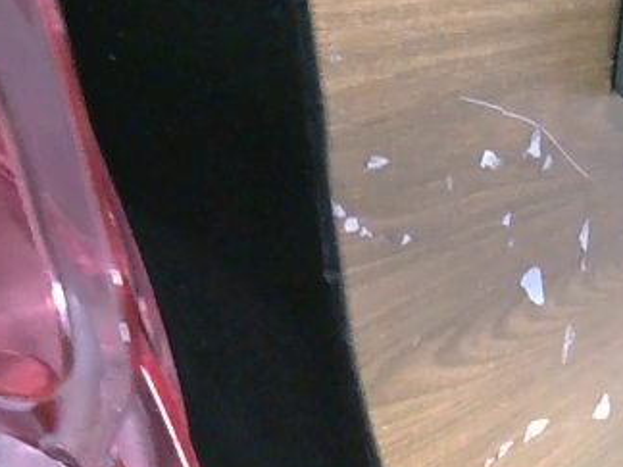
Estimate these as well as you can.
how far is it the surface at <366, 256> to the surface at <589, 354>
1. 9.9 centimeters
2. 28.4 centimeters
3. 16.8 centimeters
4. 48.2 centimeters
3.
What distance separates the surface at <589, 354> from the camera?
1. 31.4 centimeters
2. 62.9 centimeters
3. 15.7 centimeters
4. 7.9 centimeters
1.
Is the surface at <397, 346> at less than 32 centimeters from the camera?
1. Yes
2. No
1.
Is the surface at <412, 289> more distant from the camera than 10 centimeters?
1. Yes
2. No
1.
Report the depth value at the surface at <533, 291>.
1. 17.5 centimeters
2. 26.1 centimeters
2.
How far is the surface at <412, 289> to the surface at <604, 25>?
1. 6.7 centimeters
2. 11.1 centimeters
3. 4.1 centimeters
2.
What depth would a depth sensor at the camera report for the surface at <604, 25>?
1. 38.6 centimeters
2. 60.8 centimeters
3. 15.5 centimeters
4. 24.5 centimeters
4.
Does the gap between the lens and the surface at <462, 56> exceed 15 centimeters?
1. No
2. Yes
2.
